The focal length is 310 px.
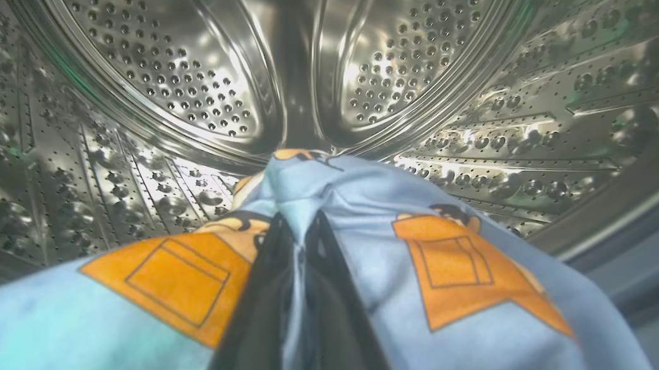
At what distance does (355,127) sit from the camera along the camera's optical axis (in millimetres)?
393

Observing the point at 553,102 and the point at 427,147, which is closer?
the point at 553,102

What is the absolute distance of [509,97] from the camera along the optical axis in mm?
310

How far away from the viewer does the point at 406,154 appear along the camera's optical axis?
389 millimetres

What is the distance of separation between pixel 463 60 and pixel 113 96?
388mm

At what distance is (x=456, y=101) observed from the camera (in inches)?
14.04

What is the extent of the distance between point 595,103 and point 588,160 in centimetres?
4.7

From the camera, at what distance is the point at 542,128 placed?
0.274 meters

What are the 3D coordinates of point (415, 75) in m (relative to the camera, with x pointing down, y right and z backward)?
(-0.127, 0.099, -0.361)

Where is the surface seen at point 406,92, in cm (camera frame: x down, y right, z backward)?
(-11.0, 9.2, -37.3)

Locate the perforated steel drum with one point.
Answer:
[156,69]

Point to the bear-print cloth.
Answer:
(440, 226)

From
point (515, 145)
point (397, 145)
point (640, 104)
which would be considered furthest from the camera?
point (397, 145)

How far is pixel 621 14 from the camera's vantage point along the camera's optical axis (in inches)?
9.17

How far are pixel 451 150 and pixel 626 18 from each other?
6.84 inches

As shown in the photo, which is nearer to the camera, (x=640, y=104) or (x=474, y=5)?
(x=640, y=104)

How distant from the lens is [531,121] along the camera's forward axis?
284 millimetres

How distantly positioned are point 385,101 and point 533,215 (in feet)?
0.653

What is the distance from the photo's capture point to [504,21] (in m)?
0.310
